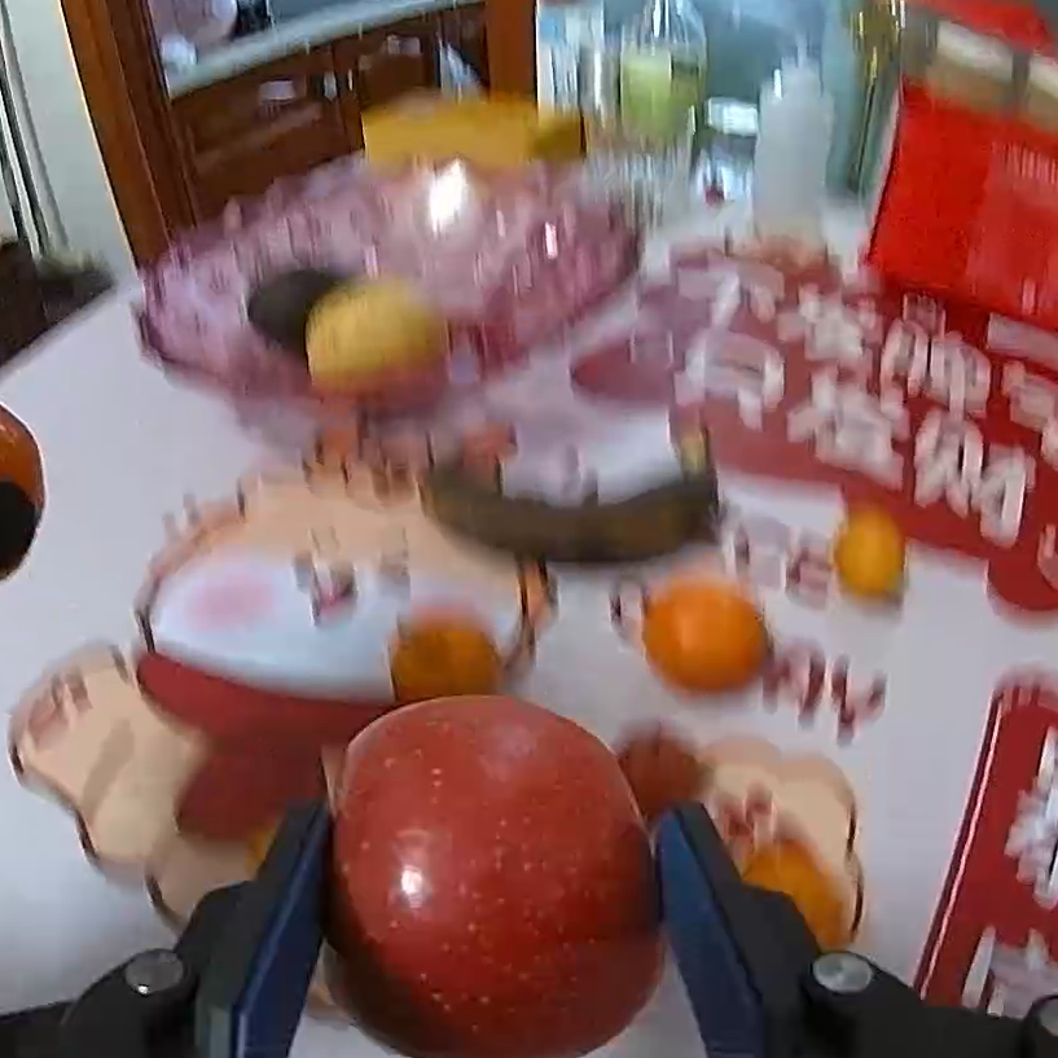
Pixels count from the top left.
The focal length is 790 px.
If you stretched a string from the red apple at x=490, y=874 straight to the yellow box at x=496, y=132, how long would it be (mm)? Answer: Approx. 654 mm.
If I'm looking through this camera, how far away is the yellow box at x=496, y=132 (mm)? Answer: Approx. 580 mm.
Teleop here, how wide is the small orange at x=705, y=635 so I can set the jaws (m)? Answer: Approx. 0.045 m.
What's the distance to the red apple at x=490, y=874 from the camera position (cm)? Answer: Approx. 9.3 cm.
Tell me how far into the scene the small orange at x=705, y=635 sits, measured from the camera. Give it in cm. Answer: Approx. 27.1 cm.
